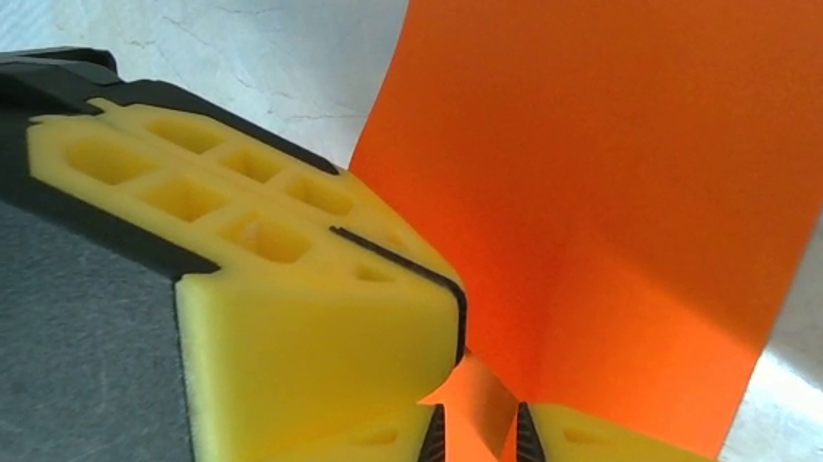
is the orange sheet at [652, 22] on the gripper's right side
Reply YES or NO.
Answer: YES.
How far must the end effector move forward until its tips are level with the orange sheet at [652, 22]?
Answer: Approximately 4.1 centimeters.
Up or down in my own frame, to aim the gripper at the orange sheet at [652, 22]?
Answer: Up.
